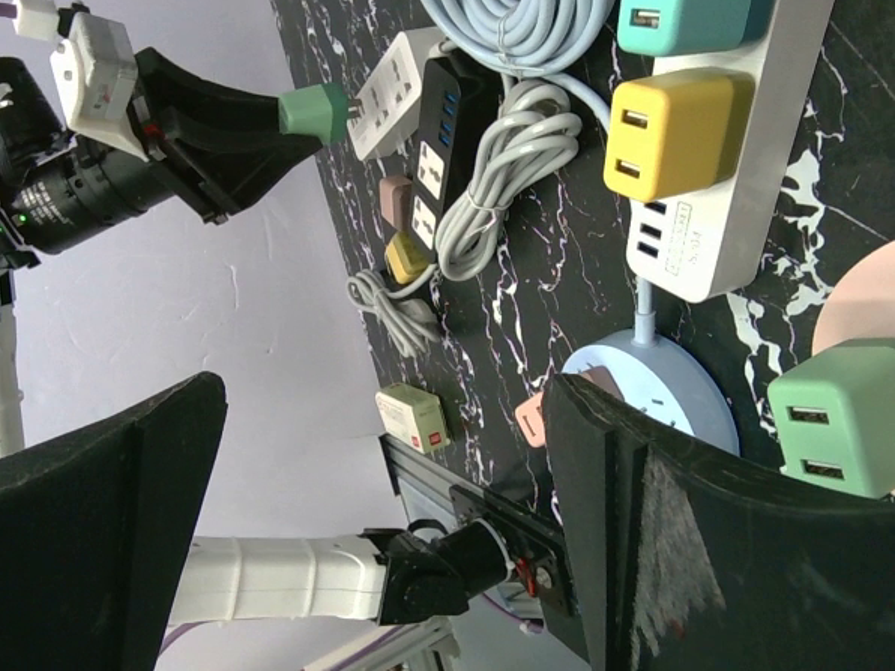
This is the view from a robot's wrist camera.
**With the camera held level facing north, which way from centre lies the long white strip seen at [739, 207], east or west?
A) east
B) west**
A

**Where should a highlight box go to cover the yellow adapter seen at [672, 131], left or right?
A) right
B) left**
A

